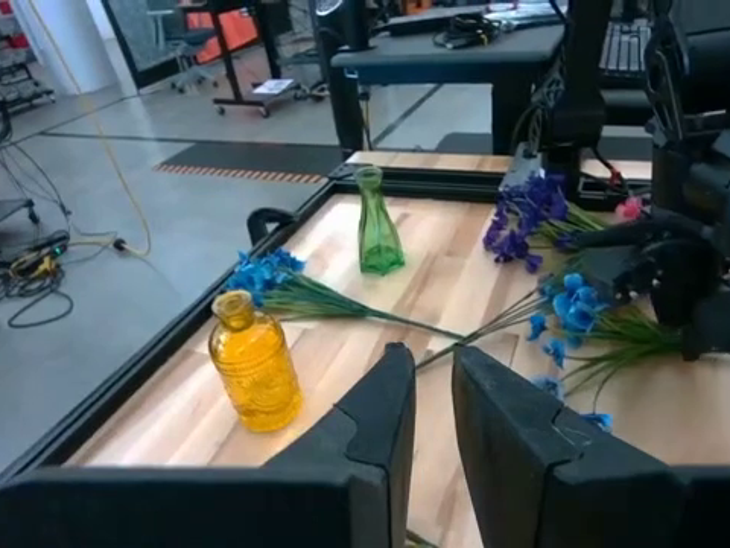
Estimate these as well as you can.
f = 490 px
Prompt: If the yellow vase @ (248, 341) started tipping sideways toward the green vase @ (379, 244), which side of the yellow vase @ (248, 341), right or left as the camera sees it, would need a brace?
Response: right

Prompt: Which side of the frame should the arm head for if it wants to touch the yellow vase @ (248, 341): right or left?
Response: left

